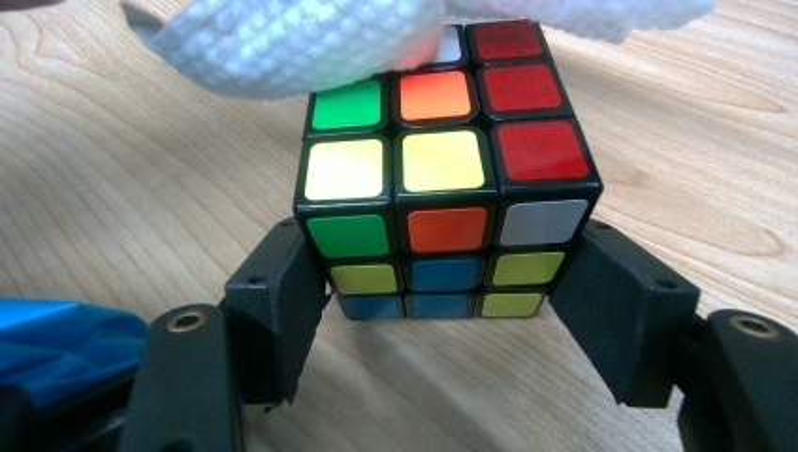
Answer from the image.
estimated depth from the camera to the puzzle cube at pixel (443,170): 3 inches.
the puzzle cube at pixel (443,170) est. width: 2 inches.
